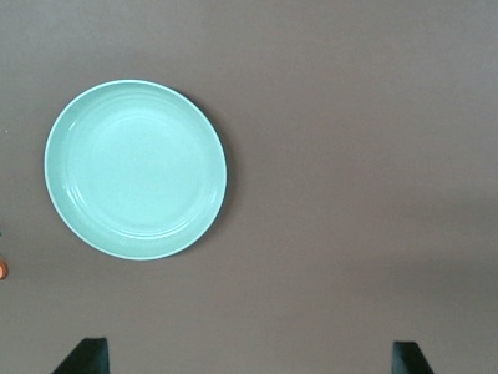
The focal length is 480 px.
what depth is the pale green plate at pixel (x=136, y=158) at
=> I'd estimate 539 mm.
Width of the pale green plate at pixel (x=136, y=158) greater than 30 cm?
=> No.
